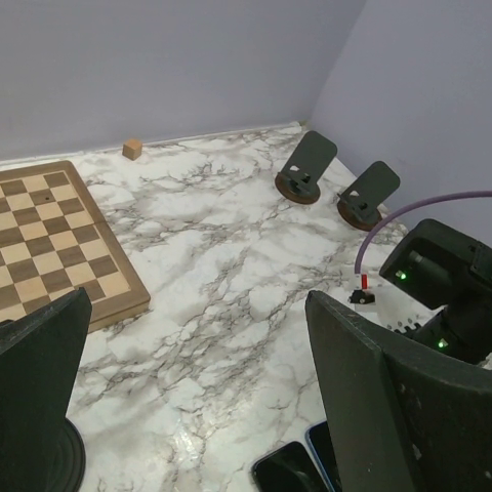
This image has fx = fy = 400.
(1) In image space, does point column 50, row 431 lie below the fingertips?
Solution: Yes.
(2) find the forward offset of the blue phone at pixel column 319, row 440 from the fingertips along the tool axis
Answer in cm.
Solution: Roughly 4.9 cm ahead of the tips.
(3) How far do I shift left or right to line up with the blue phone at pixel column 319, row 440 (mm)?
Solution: About 131 mm right.
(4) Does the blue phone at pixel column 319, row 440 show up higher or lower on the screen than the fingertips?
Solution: The blue phone at pixel column 319, row 440 is lower in the image.
